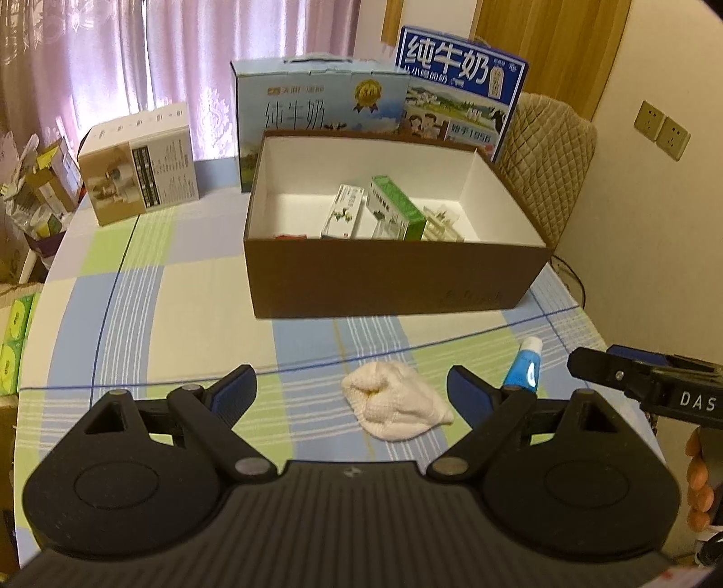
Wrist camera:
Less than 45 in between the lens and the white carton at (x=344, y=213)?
yes
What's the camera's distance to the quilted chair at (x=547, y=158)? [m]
0.727 m
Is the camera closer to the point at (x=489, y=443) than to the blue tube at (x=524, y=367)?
yes
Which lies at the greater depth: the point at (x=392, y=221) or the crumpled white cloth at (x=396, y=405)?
the point at (x=392, y=221)
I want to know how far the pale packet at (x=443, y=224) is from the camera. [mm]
459 mm
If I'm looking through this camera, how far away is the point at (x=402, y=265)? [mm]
329 mm
